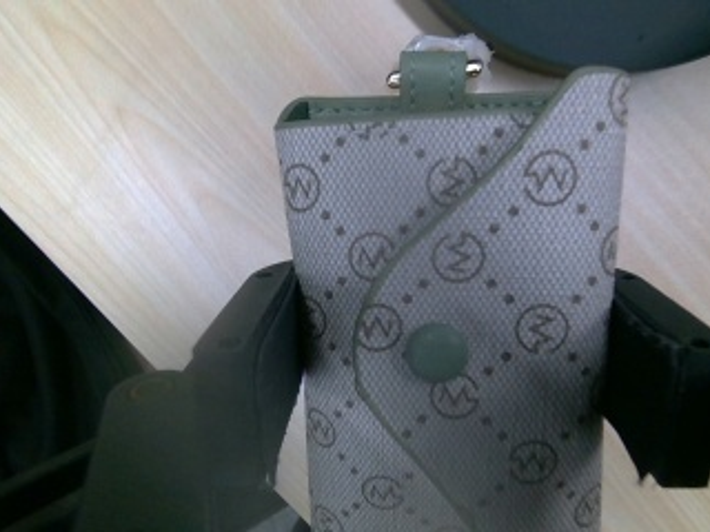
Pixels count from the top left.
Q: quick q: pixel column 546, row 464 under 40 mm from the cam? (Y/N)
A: N
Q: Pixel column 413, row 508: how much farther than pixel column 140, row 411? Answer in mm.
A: Along the optical axis, pixel column 413, row 508 is offset behind pixel column 140, row 411 by 22 mm.
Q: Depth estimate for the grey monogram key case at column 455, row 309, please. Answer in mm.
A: From the viewpoint of this photo, the grey monogram key case at column 455, row 309 is 77 mm away.
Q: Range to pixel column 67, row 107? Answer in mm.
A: Pixel column 67, row 107 is at a depth of 195 mm.
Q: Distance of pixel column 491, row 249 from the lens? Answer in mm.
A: From the lens, pixel column 491, row 249 is about 73 mm away.
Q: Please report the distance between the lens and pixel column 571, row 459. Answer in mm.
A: Pixel column 571, row 459 sits 80 mm from the camera.
